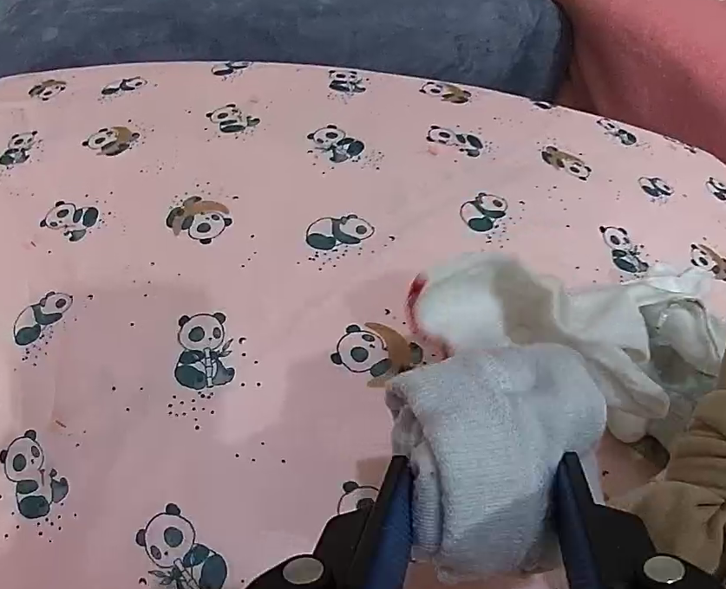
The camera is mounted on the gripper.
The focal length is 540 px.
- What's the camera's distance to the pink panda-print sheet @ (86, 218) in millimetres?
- 250 mm
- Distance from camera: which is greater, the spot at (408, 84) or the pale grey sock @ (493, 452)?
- the spot at (408, 84)
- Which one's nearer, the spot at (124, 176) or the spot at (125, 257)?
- the spot at (125, 257)
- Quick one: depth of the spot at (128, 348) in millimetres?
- 206 mm
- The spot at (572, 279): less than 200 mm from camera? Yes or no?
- no
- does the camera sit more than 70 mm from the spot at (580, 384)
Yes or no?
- yes
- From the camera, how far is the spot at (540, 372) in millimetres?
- 116 mm
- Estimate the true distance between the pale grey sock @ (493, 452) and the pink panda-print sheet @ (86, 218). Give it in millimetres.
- 239 mm
